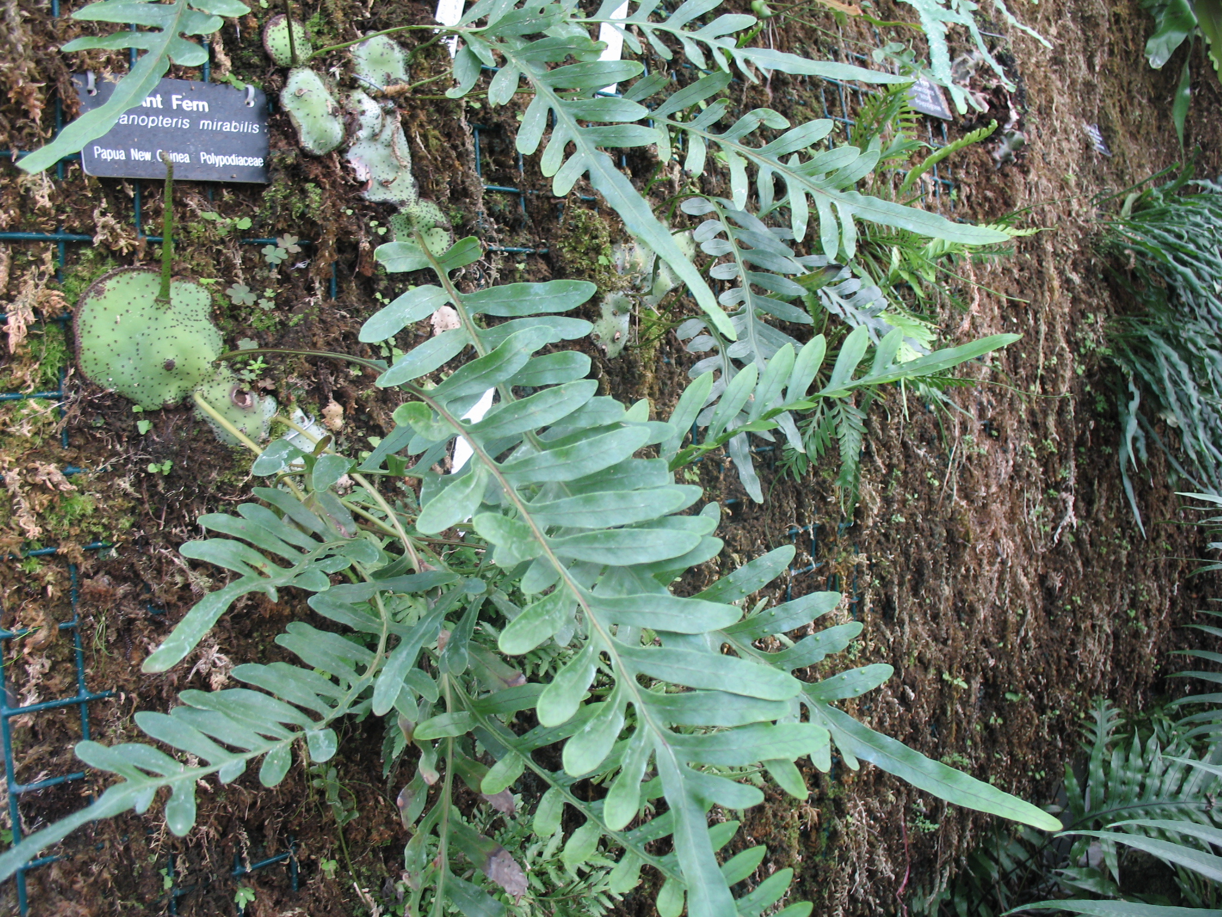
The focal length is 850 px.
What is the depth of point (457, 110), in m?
0.535
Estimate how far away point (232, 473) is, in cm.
46.4
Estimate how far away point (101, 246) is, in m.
0.441
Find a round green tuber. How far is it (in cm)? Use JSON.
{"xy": [145, 337], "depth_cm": 44.1}
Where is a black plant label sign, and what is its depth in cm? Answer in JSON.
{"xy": [180, 131], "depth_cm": 44.7}
